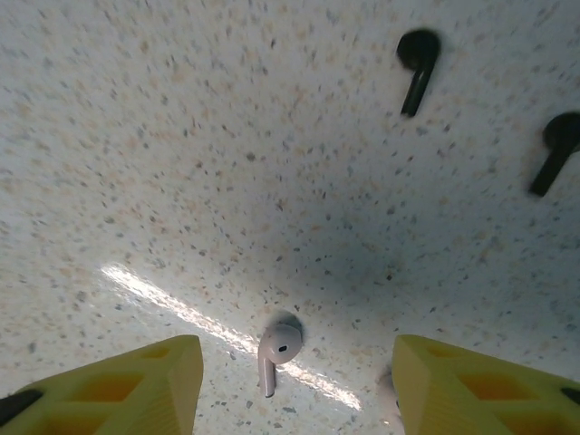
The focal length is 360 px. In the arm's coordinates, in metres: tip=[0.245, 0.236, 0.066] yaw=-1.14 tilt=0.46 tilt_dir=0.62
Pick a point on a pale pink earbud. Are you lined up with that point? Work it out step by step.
Pale pink earbud: pixel (278, 348)
Going straight down, the gripper lands at: (308, 302)
Offset right in the picture ≈ -0.011 m
Offset up in the picture ≈ -0.018 m
Picture right, in the arm's axes = (cos(yaw), sin(yaw)) = (cos(-1.14), sin(-1.14)) = (0.418, -0.909)
Picture up, in the arm's axes = (-sin(yaw), cos(yaw)) = (0.909, 0.418)
Move = offset right × picture right + offset up × picture up = -0.011 × (0.418, -0.909) + (-0.018) × (0.909, 0.418) = (-0.021, 0.002) m
Goal = tip + move = (0.245, 0.236) + (-0.021, 0.002) = (0.224, 0.238) m
Distance to move = √((-0.021)² + 0.002²) = 0.021 m
Lined up (within 0.02 m)? 0.021 ≥ 0.02, so no
